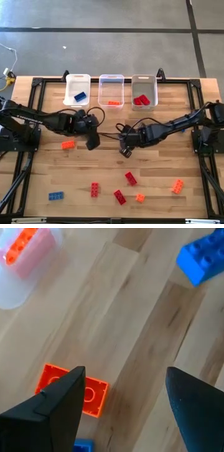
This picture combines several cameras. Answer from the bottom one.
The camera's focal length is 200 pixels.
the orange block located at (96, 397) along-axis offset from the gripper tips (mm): 59
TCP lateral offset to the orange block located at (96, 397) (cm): left: 2.4
